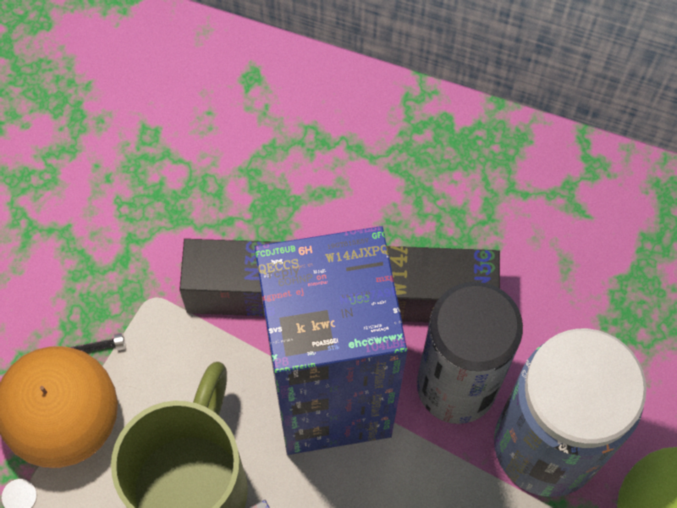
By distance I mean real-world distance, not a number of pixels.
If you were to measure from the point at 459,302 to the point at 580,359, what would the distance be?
75 millimetres

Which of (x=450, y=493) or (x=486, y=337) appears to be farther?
(x=450, y=493)

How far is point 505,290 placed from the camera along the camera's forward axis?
0.909m

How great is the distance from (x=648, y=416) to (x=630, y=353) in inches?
6.02

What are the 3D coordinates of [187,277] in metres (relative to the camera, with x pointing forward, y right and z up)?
(0.859, -0.097, -0.015)

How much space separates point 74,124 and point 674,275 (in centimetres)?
43.0

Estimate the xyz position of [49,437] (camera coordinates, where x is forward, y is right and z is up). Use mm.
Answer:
(809, -174, -110)

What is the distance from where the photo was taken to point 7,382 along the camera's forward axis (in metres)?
0.822

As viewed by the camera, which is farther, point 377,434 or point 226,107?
point 226,107

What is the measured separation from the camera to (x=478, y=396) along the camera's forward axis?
2.658ft

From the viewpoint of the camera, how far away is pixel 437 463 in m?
0.867

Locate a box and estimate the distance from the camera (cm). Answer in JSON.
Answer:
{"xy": [332, 337], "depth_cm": 69.0}

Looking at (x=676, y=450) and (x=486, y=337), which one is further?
(x=676, y=450)

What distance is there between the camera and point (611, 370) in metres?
0.737

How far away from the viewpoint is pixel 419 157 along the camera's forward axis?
944mm

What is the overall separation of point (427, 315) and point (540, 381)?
0.531ft

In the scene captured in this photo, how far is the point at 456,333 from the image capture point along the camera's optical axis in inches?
29.83

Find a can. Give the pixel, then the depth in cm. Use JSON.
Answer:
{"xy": [468, 351], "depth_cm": 75.4}

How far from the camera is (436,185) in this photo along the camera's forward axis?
36.85 inches
